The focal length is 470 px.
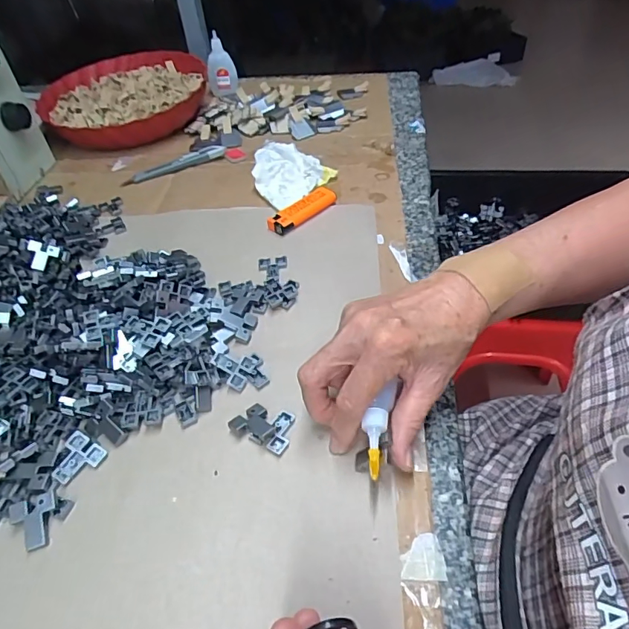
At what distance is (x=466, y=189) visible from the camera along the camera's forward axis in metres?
0.85

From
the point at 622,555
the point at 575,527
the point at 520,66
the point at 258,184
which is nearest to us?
the point at 622,555

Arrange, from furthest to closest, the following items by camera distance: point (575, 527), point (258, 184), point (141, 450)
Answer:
point (258, 184)
point (141, 450)
point (575, 527)

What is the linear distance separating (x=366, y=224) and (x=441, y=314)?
0.681ft

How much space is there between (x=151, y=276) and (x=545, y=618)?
0.37m

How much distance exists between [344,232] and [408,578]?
314 millimetres

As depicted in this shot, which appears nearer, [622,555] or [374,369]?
[622,555]

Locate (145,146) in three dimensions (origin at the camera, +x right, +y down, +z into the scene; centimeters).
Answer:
(-22.9, -22.7, 64.1)

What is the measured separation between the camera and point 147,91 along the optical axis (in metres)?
0.70

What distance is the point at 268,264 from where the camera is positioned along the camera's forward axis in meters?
0.45

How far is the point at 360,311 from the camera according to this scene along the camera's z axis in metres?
0.30

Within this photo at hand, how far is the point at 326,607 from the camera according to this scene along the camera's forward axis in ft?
0.83

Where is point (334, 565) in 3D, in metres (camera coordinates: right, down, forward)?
(0.012, 0.142, 0.267)

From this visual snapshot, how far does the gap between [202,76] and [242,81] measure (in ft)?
0.34

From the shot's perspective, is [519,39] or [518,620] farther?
[519,39]

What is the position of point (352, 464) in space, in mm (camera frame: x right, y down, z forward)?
(25, 98, 310)

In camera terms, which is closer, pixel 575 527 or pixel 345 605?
pixel 575 527

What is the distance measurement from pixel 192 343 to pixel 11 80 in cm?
42.0

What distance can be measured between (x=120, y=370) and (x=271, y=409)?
12.2cm

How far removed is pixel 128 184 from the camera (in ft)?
1.86

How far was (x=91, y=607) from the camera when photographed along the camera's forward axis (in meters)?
0.26

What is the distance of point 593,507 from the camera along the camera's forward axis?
0.673 ft

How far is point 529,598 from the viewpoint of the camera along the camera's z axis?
0.891 feet
